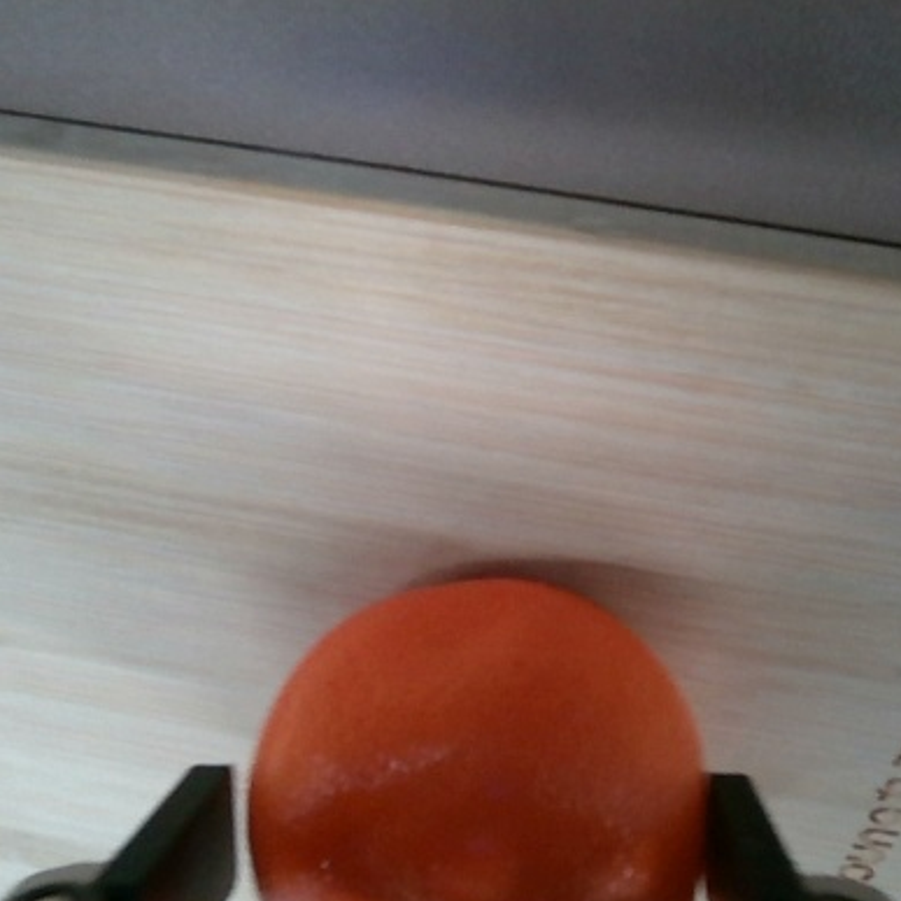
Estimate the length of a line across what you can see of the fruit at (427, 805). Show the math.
Actual size ~ 6.6 cm
Edge pixels: (250, 805), (701, 805)
Apparent size = 701 - 250 = 451 px
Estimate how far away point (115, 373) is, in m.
0.144
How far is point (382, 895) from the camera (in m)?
0.121
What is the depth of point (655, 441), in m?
0.137
